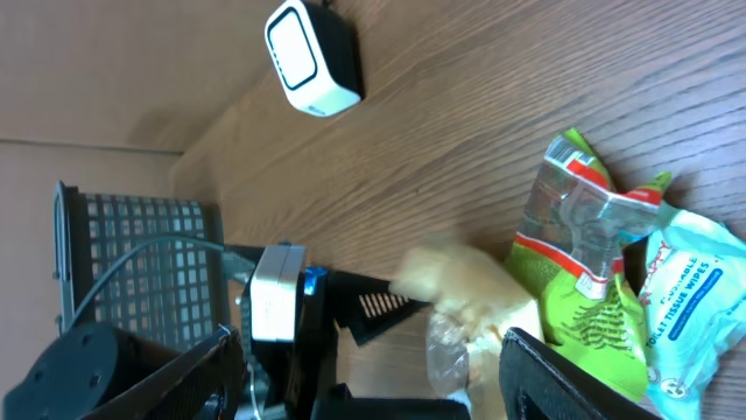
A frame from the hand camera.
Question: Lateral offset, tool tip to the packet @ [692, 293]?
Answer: 189 millimetres to the right

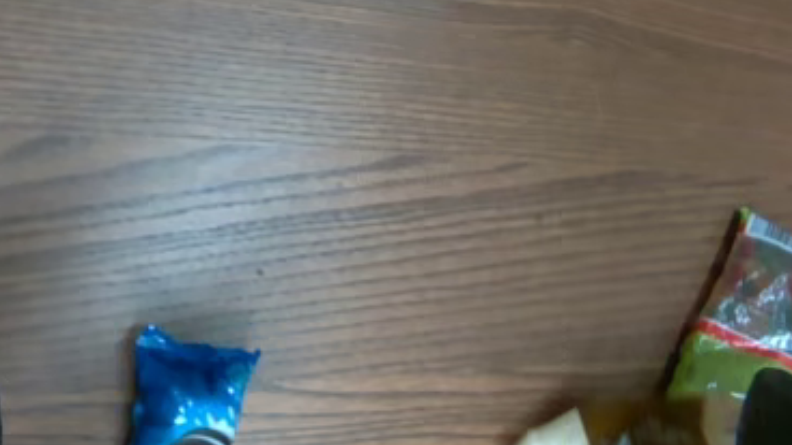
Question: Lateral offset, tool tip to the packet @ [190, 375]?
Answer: 73 millimetres to the left

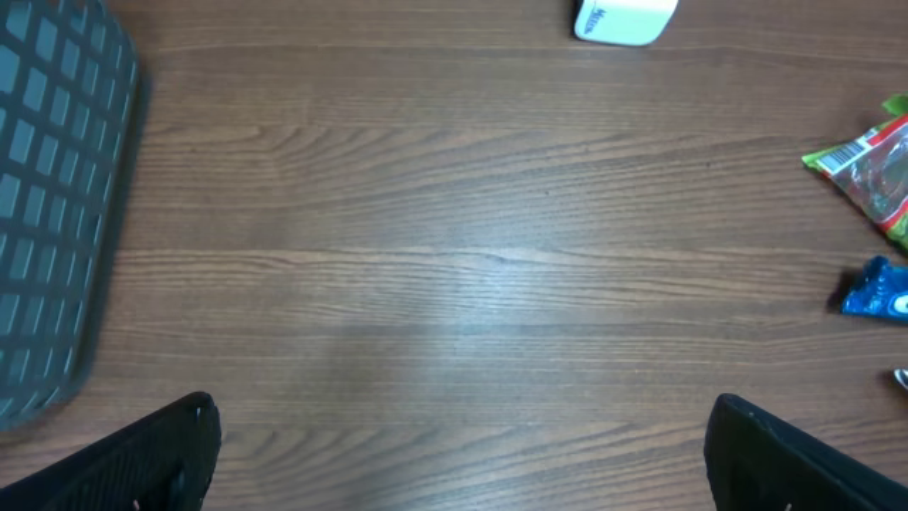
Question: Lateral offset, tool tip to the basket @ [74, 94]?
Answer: 278 millimetres to the left

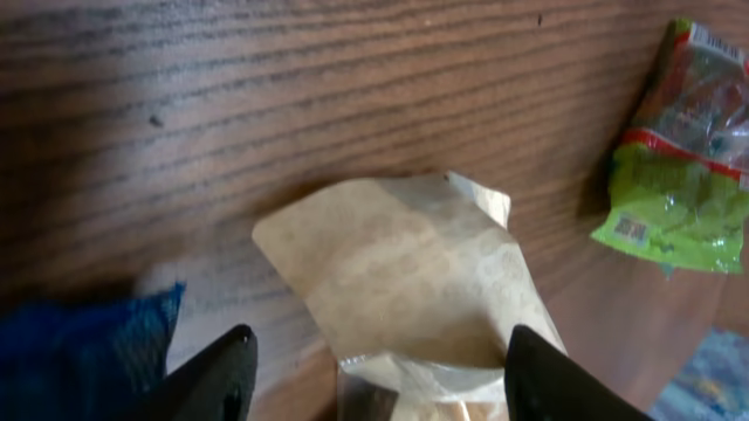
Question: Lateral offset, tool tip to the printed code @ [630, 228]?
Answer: 169 millimetres to the right

